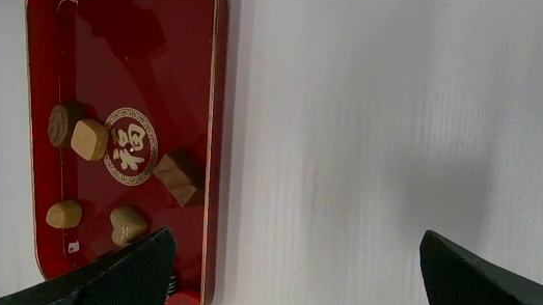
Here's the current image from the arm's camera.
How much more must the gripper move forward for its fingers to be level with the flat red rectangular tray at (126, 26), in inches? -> about 7.0 in
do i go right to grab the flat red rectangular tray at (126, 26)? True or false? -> false
